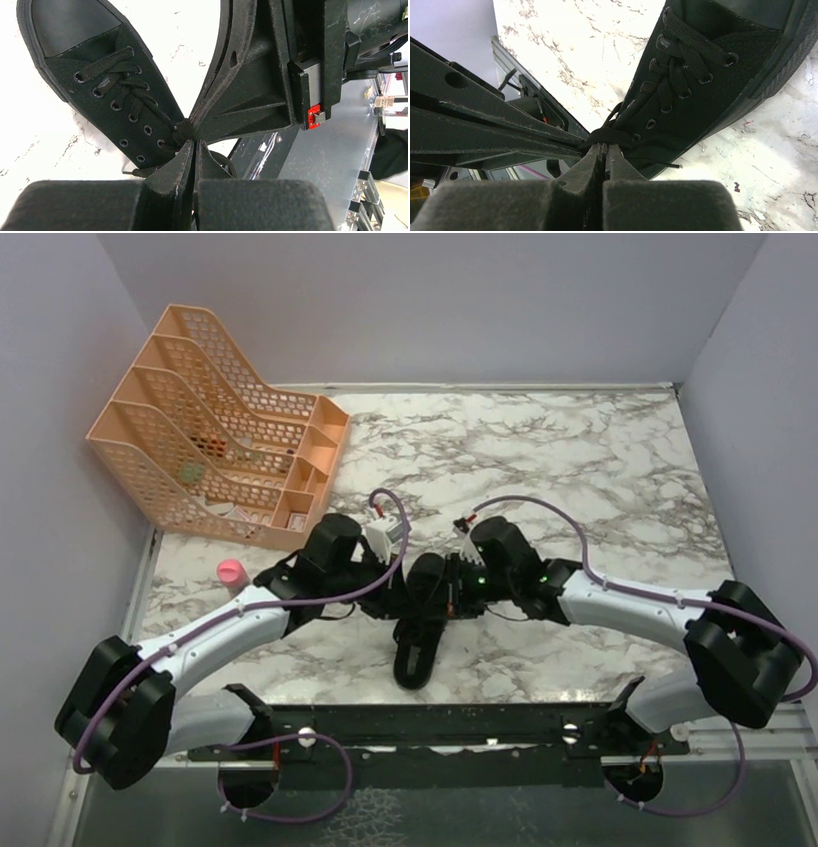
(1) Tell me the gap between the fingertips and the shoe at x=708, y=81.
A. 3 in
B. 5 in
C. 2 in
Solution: A
